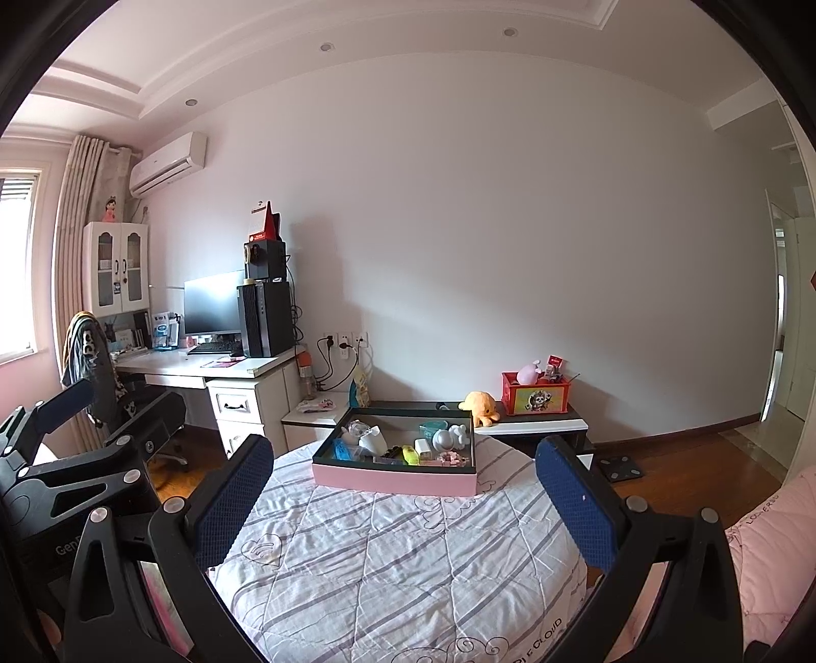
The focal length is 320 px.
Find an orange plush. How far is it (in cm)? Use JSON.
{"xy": [480, 404], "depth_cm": 136.0}
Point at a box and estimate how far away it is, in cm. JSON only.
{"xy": [398, 422], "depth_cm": 69.4}
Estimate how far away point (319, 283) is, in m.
1.645
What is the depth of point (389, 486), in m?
0.475
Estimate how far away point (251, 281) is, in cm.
136.5
